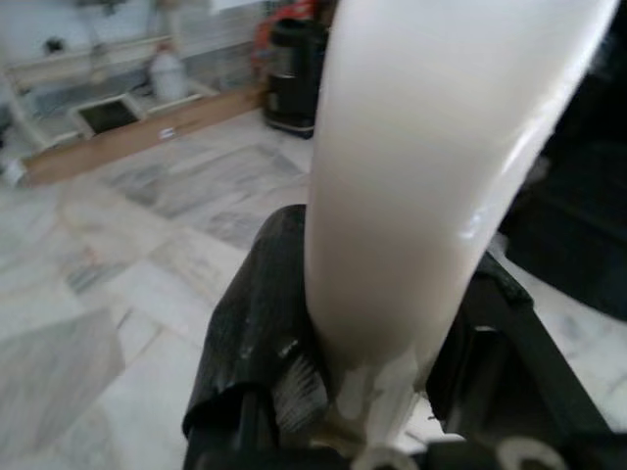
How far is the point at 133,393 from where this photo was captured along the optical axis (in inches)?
33.11

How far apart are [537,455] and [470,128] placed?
0.194 feet

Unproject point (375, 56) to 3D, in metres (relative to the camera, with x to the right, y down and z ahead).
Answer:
(0.010, -0.029, 0.066)

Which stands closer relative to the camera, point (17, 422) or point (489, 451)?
point (489, 451)

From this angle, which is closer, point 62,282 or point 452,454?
point 452,454

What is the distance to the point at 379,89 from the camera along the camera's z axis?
0.07m

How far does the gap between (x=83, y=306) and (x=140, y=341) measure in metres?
0.20

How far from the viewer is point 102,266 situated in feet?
3.60

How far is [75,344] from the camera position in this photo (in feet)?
3.01

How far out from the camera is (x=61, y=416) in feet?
2.67

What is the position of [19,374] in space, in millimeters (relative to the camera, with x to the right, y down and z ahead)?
(-641, 309, 867)

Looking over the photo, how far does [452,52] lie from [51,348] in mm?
1090

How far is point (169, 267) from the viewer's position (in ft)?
3.60

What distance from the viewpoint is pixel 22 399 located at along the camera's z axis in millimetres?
834

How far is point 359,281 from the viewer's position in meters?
0.08

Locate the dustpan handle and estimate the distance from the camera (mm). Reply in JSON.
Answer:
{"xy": [421, 176], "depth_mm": 69}

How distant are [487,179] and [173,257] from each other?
1146mm
